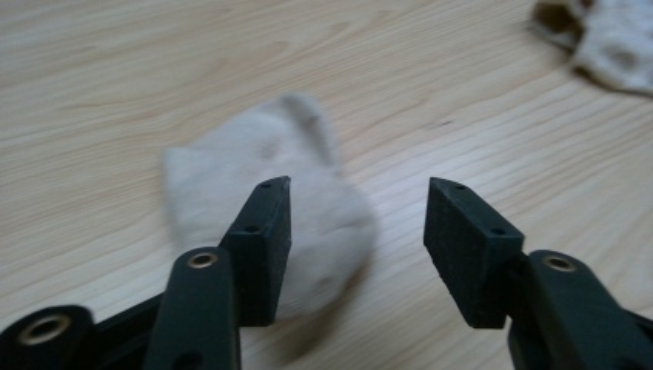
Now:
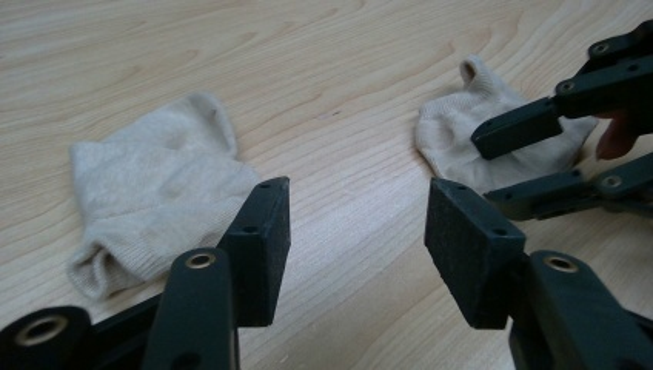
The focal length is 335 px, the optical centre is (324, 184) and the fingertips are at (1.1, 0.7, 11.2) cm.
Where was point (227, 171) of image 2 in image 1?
[330, 195]
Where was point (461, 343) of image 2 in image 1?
out of view
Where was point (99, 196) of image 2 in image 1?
[194, 216]
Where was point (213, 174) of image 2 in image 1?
[314, 198]
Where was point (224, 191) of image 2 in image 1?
[330, 220]
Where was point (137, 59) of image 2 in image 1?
[223, 51]
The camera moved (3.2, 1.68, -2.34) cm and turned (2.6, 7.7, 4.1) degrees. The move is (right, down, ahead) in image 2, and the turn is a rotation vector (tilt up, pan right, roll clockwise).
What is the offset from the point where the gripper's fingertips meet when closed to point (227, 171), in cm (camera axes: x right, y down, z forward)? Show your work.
In image 1: (330, 195)
Lens distortion: small
Corrected for the turn = (330, 195) rotated by (-2.6, -7.7, -4.1) degrees = (286, 212)
Disparity in x = 286 - 227 = 59 px
Pixels from centre = 286 - 324 = -38 px
Depth = (focal length * move right - pixels from centre * move ahead) / disparity = (335 * 3.2 - (-38) * (-2.34)) / 59 = (1072 - 88.92) / 59 = 983.08 / 59 = 16.7 cm
Right of the camera = (x - centre x) * depth / focal length = (227 - 324) * 16.7 / 335 = -4.8 cm
Down from the camera = (y - centre y) * depth / focal length = (171 - 184) * 16.7 / 335 = -0.6 cm
From the fingertips = (right, down, depth) - fingertips = (-4.8, -0.6, 16.7) - (1.1, 0.7, 11.2) = (-5.9, -1.3, 5.5) cm
Would the fingertips close on that exact spot? no
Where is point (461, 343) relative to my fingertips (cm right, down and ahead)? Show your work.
In image 1: out of view, so can't triangulate
Depth by eye ≈ 13.3 cm
Right of the camera = (x - centre x) * depth / focal length = (461 - 324) * 13.3 / 335 = 5.4 cm
Down from the camera = (y - centre y) * depth / focal length = (343 - 184) * 13.3 / 335 = 6.3 cm
From the fingertips = (right, down, depth) - fingertips = (5.4, 6.3, 13.3) - (1.1, 0.7, 11.2) = (4.3, 5.6, 2.1) cm
Would the fingertips close on that exact spot? no
